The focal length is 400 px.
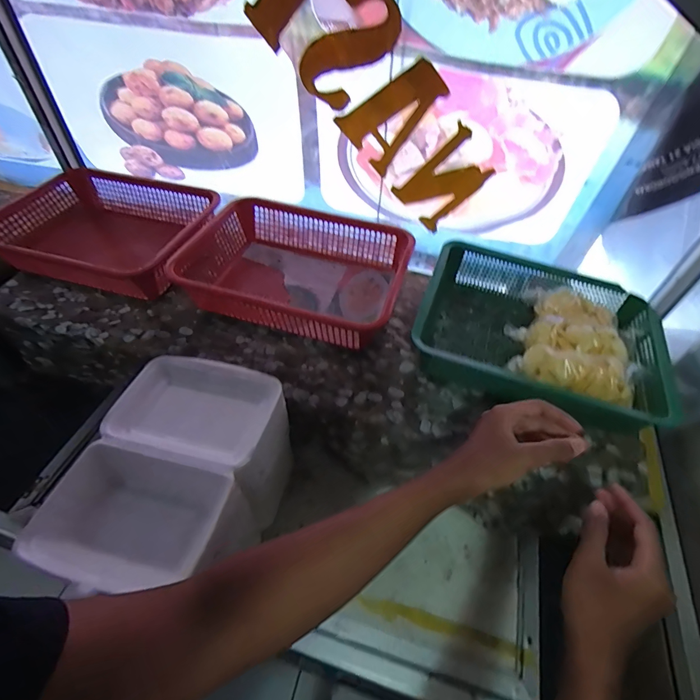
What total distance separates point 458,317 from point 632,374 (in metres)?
0.258

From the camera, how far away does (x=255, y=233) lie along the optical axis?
30.62 inches

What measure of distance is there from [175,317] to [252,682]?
113.2 cm

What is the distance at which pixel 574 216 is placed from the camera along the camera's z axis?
0.817 meters

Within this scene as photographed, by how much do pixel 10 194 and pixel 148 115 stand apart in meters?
0.337

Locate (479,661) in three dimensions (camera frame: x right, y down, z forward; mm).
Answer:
(181, 432, 560)

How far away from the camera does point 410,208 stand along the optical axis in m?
0.938

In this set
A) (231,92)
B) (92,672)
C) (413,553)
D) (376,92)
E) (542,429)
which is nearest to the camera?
(92,672)

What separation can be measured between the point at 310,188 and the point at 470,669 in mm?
935

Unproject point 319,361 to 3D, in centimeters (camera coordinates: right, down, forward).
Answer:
(-4.5, 1.6, 60.1)

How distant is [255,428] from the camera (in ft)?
1.587

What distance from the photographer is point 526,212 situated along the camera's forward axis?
834mm

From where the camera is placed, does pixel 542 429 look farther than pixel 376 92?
No

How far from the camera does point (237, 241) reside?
0.748m

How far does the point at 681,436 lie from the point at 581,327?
0.198 metres

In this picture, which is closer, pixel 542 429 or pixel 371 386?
pixel 542 429

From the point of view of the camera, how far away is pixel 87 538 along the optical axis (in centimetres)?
42.2

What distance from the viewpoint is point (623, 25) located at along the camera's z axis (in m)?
0.549

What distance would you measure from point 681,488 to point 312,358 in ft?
1.782

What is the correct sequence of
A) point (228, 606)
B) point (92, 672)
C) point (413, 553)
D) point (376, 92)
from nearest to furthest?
point (92, 672)
point (228, 606)
point (376, 92)
point (413, 553)

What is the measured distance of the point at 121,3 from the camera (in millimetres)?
660

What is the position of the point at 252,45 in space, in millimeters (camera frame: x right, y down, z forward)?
(-189, -591, 758)
